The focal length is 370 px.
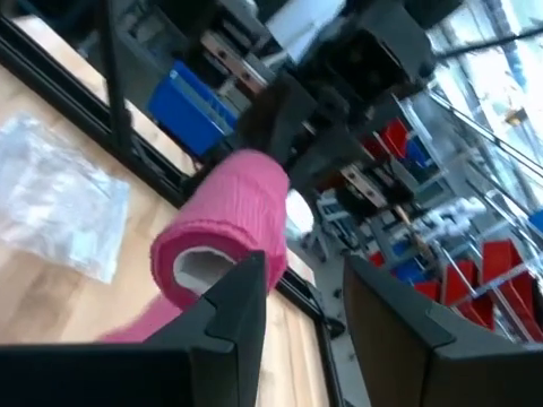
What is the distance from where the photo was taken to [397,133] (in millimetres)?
4482

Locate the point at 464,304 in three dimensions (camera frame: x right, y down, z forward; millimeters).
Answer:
(1451, 762, 2741)

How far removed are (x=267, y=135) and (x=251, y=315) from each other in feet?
0.54

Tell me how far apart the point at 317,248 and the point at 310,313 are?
10.084ft

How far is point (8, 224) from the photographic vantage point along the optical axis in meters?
0.34

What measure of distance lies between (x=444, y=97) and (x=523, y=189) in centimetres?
142.7

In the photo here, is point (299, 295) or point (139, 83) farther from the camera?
point (139, 83)

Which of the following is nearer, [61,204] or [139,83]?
[61,204]

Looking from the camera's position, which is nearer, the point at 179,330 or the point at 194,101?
the point at 179,330

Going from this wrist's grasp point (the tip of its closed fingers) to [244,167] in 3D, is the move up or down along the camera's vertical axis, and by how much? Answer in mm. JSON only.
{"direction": "up", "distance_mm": 34}

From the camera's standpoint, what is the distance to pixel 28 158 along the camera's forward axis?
396 mm

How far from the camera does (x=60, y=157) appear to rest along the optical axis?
0.43 meters

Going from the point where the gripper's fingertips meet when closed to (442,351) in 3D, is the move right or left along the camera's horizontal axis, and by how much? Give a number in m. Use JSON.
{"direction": "right", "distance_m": 0.017}

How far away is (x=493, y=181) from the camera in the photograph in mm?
4362

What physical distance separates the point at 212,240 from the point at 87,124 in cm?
48.1

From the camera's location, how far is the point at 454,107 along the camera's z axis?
14.831ft

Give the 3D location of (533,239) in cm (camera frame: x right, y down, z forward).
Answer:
(198.7, 27.0, 276.1)

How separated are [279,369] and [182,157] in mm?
411

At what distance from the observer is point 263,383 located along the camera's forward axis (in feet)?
1.64

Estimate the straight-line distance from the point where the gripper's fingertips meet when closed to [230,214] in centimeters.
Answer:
2.8

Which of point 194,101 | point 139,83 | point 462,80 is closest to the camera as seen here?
point 194,101

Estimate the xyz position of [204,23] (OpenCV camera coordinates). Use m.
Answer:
(-0.041, -0.110, 0.224)

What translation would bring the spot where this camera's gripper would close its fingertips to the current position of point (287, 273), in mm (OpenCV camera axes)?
(23, 122, 636)

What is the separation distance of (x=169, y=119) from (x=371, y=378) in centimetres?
192.6

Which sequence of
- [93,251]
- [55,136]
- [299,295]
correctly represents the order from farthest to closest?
[299,295], [55,136], [93,251]

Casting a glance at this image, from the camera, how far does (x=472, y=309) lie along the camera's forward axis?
2.78m

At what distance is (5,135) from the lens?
1.283 ft
